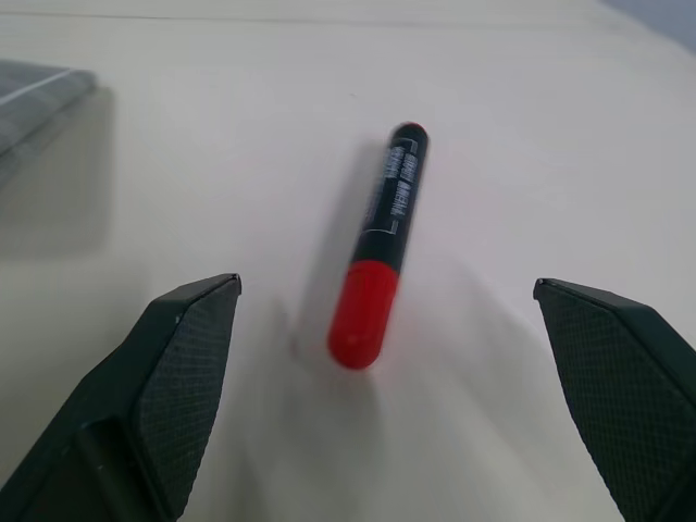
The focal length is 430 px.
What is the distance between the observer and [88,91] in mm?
193

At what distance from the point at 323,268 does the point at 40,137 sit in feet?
0.412

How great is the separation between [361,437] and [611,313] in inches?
2.70

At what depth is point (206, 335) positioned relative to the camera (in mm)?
80

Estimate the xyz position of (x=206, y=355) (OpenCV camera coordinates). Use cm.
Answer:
(-2.5, 1.7, 7.9)

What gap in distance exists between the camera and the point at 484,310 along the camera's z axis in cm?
14.5

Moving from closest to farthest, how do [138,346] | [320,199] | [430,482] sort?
[138,346]
[430,482]
[320,199]

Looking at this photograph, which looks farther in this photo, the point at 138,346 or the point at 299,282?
the point at 299,282

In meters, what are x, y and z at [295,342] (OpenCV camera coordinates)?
(-0.014, 0.024, 0.129)

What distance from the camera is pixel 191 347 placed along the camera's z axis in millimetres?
73

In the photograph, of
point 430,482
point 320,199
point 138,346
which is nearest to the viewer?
point 138,346

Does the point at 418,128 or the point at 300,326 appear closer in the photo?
the point at 300,326

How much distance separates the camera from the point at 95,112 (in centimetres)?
18.4

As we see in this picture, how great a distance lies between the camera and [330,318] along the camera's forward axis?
0.137m

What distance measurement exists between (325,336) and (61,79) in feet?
0.541

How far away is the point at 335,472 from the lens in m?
0.106

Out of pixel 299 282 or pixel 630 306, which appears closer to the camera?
pixel 630 306

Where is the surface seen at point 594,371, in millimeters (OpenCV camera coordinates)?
(46, 20, 77)

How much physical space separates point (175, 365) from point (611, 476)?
74 millimetres

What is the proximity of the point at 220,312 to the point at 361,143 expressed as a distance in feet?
0.458

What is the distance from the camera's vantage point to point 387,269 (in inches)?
5.32

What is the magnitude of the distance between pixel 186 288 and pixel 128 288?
2.23 inches

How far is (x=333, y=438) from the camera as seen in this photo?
0.112 metres
